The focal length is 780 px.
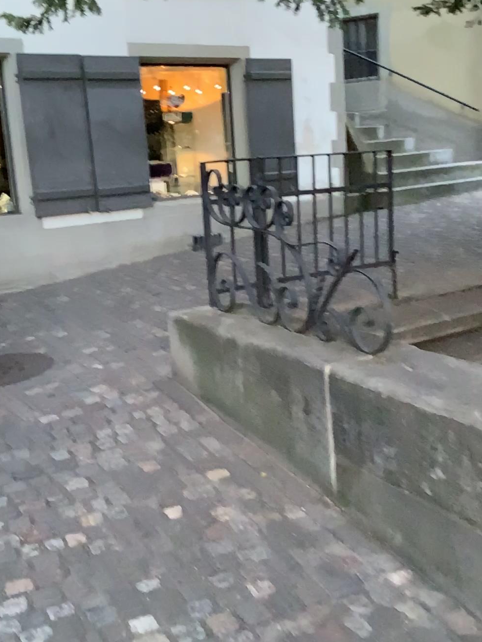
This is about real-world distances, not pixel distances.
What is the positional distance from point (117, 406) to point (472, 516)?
220 cm

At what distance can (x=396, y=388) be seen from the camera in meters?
2.65

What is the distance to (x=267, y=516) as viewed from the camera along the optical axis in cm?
297

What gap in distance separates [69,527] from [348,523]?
40.8 inches

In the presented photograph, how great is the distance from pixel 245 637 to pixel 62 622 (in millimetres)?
562

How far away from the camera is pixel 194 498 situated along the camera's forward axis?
10.2 feet

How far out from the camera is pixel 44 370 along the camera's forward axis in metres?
4.66

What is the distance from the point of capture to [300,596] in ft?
8.17

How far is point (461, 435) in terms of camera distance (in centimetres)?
232

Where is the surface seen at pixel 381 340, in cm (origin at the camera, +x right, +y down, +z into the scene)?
(58, 8, 327)

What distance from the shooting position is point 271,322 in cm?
381

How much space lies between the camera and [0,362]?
475 cm

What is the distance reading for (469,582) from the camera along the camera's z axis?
2.38 metres

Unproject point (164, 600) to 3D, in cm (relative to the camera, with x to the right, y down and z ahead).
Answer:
(-24, 88, 248)

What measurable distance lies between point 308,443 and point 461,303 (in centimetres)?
230

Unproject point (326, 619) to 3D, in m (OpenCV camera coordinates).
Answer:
(0.25, 0.89, 2.38)
